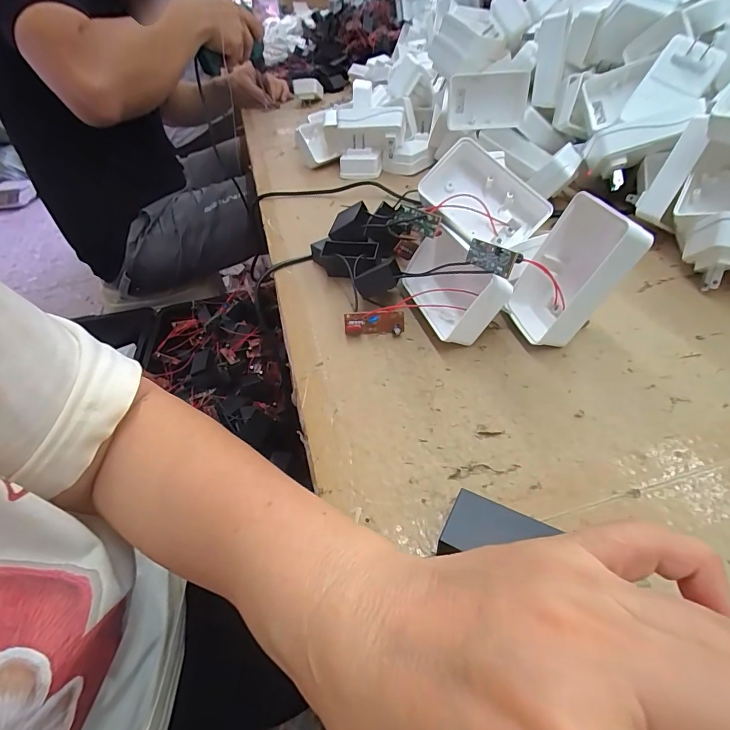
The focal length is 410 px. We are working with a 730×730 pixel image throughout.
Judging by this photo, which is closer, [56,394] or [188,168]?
[56,394]

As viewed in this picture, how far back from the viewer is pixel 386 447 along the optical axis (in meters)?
0.23

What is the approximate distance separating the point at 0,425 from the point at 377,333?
219 mm

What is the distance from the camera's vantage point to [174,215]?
88.4 cm

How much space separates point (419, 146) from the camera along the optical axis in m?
0.57

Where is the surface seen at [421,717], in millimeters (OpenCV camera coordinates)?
(13, 78, 91)

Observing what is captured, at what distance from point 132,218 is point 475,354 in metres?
0.89

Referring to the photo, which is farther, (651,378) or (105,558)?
(651,378)

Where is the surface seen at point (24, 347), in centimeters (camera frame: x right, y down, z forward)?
(-15.1, -0.8, 18.1)

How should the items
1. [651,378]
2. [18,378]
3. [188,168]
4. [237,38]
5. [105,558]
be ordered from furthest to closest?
[188,168] → [237,38] → [651,378] → [105,558] → [18,378]

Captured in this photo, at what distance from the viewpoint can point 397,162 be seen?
0.56 m

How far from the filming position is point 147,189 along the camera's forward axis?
2.964ft

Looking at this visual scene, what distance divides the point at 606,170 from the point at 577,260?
0.20m

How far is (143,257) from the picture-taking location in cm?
90.7

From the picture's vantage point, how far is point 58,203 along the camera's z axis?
85.0 centimetres

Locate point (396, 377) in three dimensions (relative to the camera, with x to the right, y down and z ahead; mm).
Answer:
(21, 8, 275)

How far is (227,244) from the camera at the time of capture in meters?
0.95

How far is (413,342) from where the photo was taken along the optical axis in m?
0.30

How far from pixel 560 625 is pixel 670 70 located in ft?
1.66

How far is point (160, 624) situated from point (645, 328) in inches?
15.47

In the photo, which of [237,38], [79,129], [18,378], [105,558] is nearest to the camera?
[18,378]

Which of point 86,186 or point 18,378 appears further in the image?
point 86,186

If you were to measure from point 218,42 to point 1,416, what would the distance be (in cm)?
79.6
